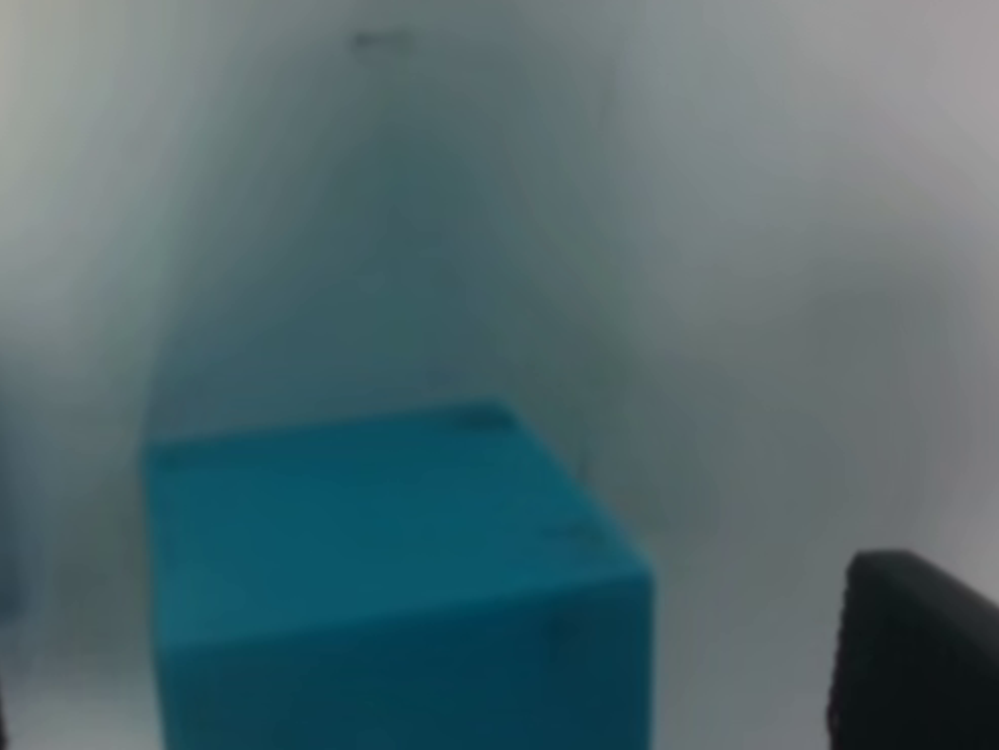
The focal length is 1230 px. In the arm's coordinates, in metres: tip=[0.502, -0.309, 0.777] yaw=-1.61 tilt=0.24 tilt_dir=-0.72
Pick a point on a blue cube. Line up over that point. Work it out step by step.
Blue cube: at (404, 615)
Where the gripper would land: (386, 624)
Offset right in the image ≈ -0.003 m
Offset up in the image ≈ 0.011 m
Image right, in the arm's axes = (cos(yaw), sin(yaw)) = (cos(-1.61), sin(-1.61)) = (-0.039, -0.999)
Image up, in the arm's axes = (-sin(yaw), cos(yaw)) = (0.999, -0.039)
Move = offset right × image right + offset up × image up = -0.003 × (-0.039, -0.999) + 0.011 × (0.999, -0.039) = (0.011, 0.003) m
Goal = tip + move = (0.502, -0.309) + (0.011, 0.003) = (0.513, -0.306) m
Distance to move = √(0.011² + 0.003²) = 0.011 m
Lined up before moving (within 0.02 m)? 0.011 < 0.02, so yes
